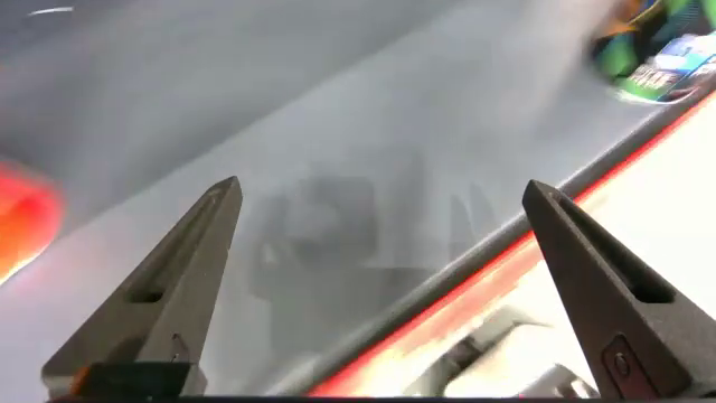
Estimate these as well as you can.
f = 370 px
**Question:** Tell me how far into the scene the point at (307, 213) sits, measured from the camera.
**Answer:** About 203 mm

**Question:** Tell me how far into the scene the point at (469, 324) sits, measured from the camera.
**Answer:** About 204 mm

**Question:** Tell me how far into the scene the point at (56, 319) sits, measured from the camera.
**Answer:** About 189 mm

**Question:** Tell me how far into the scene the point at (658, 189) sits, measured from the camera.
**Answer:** About 226 mm

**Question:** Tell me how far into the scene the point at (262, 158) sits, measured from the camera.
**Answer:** About 218 mm

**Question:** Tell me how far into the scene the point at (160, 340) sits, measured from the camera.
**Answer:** About 72 mm

